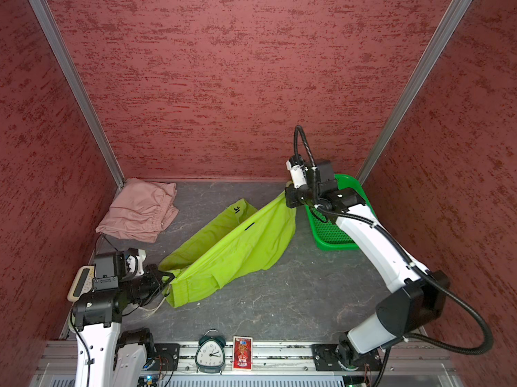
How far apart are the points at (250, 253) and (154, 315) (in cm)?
38.2
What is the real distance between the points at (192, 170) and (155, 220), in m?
0.326
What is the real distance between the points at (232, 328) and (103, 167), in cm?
87.3
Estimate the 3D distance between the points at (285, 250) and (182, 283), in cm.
41.5
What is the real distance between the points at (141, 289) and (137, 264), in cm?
6.1
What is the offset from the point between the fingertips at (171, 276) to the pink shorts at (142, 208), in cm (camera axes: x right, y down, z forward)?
-21.1, -19.1, 36.4
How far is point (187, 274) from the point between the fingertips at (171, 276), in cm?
5.3
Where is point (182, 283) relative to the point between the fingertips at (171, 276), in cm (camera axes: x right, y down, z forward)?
1.9, 4.0, 6.6
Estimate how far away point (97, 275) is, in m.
0.531
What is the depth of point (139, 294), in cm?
59.5
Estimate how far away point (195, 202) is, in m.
1.148
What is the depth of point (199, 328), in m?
0.811
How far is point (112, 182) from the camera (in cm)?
121.8
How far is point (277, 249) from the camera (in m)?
0.951
